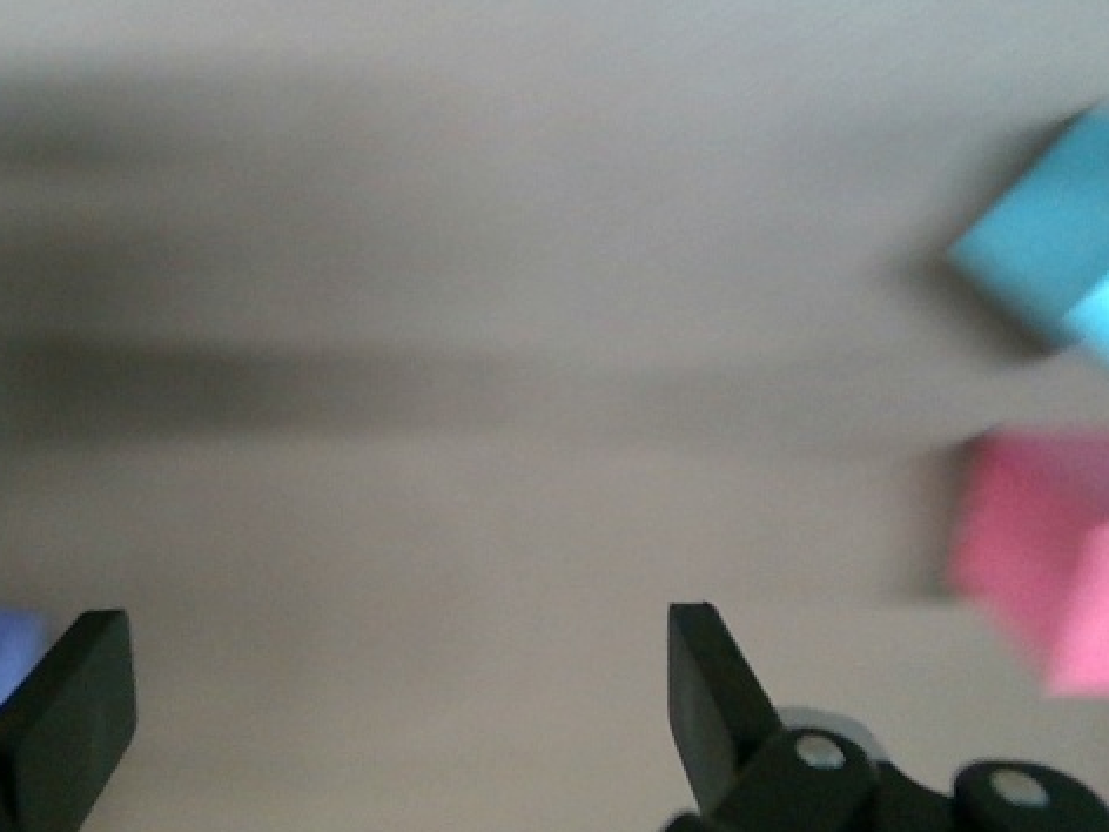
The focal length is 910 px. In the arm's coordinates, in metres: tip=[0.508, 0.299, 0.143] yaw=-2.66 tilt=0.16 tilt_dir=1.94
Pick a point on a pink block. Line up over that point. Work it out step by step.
Pink block: pixel (1081, 546)
Where the gripper would land: (434, 344)
Offset right in the picture ≈ 0.198 m
Offset up in the picture ≈ -0.051 m
Picture right, in the arm's axes = (cos(yaw), sin(yaw)) = (cos(-2.66), sin(-2.66)) = (-0.886, -0.463)
Picture up, in the arm's axes = (-sin(yaw), cos(yaw)) = (0.463, -0.886)
Move = offset right × picture right + offset up × picture up = 0.198 × (-0.886, -0.463) + (-0.051) × (0.463, -0.886) = (-0.199, -0.046) m
New position = tip + move = (0.508, 0.299) + (-0.199, -0.046) = (0.309, 0.253) m
Distance to move = √((-0.199)² + (-0.046)²) = 0.204 m
Already lined up (within 0.02 m)? 0.204 ≥ 0.02, so no
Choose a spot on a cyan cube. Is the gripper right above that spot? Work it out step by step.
Cyan cube: pixel (1093, 247)
Where the gripper would land: (434, 344)
Offset right in the picture ≈ 0.186 m
Offset up in the picture ≈ 0.041 m
Picture right, in the arm's axes = (cos(yaw), sin(yaw)) = (cos(-2.66), sin(-2.66)) = (-0.886, -0.463)
Picture up, in the arm's axes = (-sin(yaw), cos(yaw)) = (0.463, -0.886)
Move = offset right × picture right + offset up × picture up = 0.186 × (-0.886, -0.463) + 0.041 × (0.463, -0.886) = (-0.146, -0.122) m
New position = tip + move = (0.508, 0.299) + (-0.146, -0.122) = (0.362, 0.177) m
Distance to move = √((-0.146)² + (-0.122)²) = 0.190 m
Lined up (within 0.02 m)? 0.190 ≥ 0.02, so no
